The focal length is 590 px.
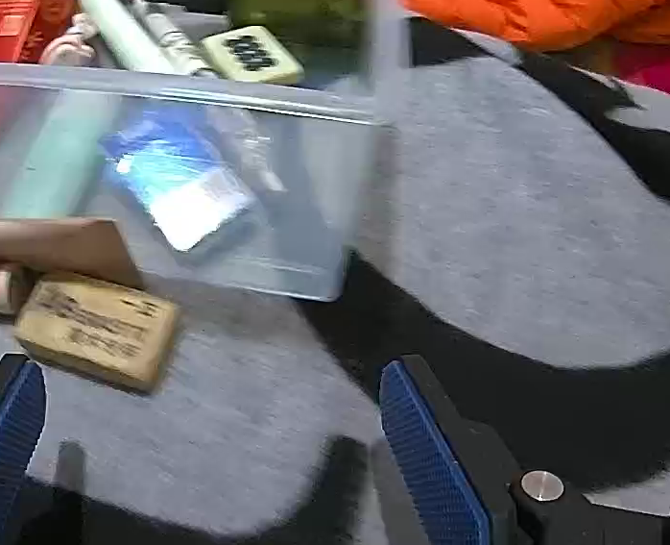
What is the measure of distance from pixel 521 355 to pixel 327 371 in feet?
0.184

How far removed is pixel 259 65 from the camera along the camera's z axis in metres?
0.197

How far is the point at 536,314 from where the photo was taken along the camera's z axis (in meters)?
0.170

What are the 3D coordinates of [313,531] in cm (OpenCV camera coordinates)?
(-0.3, 6.0, 13.0)

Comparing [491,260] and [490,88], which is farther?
[490,88]

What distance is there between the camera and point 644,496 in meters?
0.140

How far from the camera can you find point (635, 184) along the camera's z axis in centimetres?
19.1

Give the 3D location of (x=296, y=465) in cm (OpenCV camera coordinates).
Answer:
(-0.8, 4.7, 13.9)

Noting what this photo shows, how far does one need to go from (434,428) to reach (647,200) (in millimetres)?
142

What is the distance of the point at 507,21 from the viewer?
37.1 cm

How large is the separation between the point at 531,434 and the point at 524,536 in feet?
0.256

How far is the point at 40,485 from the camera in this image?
126mm

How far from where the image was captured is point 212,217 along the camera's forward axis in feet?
0.458

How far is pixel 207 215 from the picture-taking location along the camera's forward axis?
0.456ft

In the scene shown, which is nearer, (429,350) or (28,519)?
(28,519)

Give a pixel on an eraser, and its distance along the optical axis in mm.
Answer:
(94,330), 142 mm

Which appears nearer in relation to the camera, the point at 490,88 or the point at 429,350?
the point at 429,350

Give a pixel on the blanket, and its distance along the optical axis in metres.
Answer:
(509, 254), 0.182 metres

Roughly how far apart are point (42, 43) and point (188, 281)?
0.129 meters
